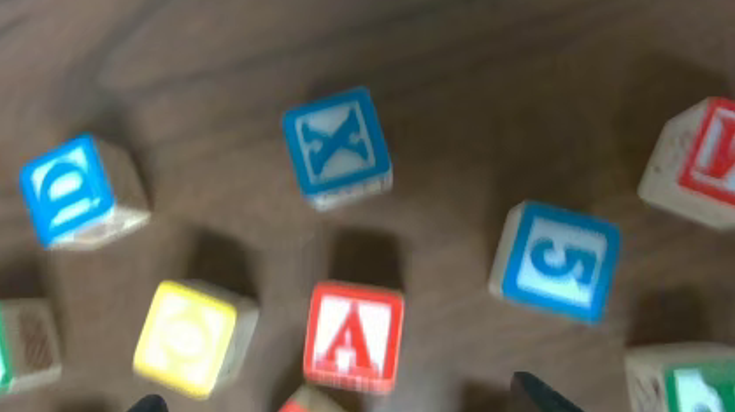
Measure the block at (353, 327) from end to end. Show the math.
Actual size ~ 3.2 cm
Endpoints: (345, 387), (360, 287)
Apparent size = sqrt((360 - 345)**2 + (387 - 287)**2) = 101 px
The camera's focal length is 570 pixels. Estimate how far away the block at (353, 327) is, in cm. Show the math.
Distance = focal length * actual size / apparent size = 570 * 3.2 / 101 = 18.1 cm
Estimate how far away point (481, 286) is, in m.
0.206
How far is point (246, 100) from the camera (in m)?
0.226
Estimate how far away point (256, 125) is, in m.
0.224
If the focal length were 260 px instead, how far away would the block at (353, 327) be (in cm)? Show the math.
Distance = focal length * actual size / apparent size = 260 * 3.2 / 101 = 8.2 cm
